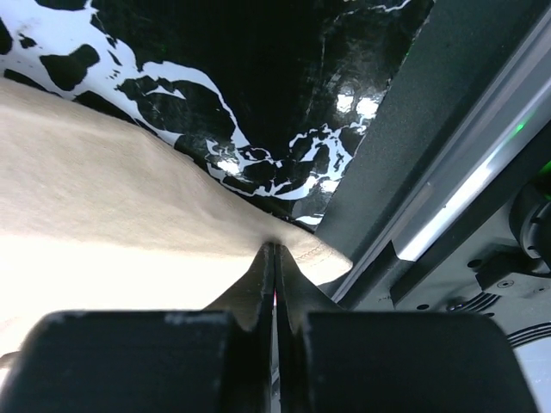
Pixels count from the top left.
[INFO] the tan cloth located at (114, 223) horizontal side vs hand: left
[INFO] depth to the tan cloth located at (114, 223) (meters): 0.140
